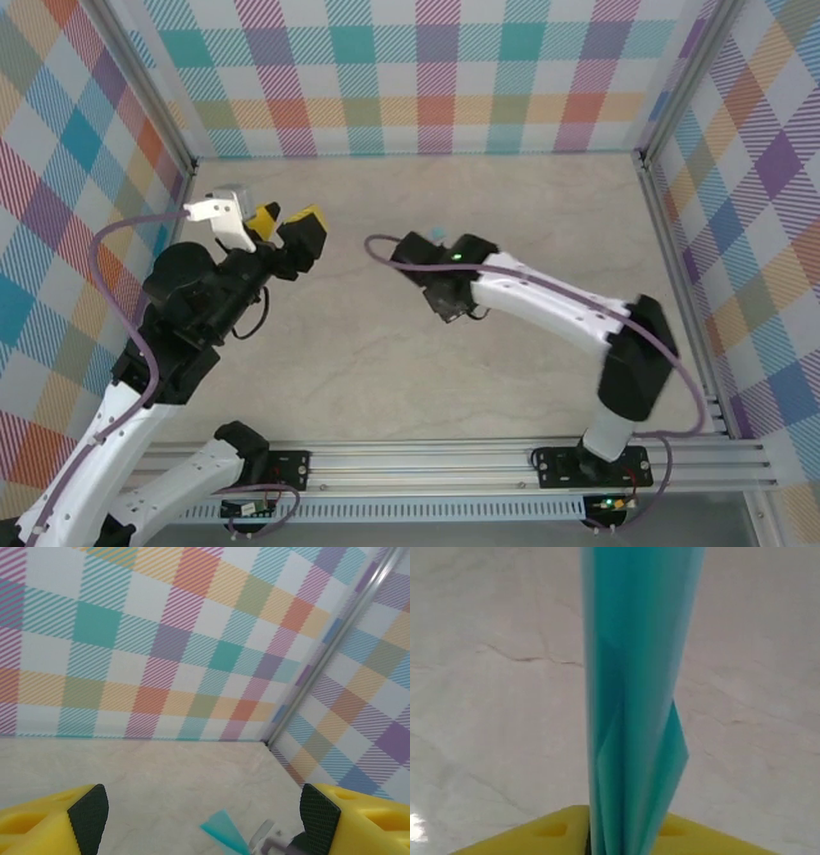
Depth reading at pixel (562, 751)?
Approx. 23.8 centimeters
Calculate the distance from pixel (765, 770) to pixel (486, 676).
Approx. 19.5 centimeters
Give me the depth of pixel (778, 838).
Approx. 33.7 centimeters
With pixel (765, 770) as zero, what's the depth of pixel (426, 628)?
Approx. -12.1 centimeters
